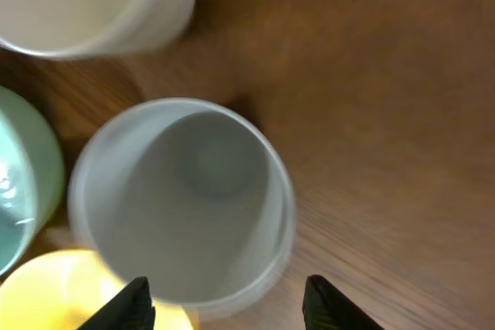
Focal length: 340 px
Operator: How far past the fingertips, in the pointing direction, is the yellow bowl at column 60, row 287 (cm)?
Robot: 9.8 centimetres
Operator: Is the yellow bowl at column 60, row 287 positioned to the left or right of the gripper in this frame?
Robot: Left
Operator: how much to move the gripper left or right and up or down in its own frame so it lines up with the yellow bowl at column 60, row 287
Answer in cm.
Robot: 11.4 centimetres to the left and 9.5 centimetres down
